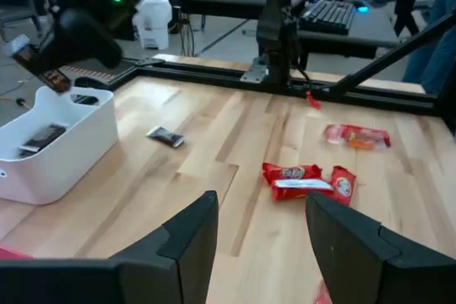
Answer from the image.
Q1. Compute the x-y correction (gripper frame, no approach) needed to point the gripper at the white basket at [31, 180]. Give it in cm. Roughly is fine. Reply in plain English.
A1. It's 26 cm left and 9 cm down.

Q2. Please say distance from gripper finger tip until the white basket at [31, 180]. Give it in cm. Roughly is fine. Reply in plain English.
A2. I estimate 34 cm.

